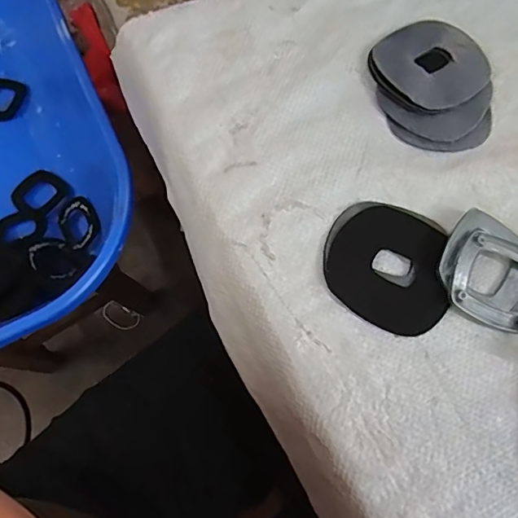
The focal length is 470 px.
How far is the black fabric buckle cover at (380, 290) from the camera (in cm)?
30.1
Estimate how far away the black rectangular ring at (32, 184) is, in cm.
58.7
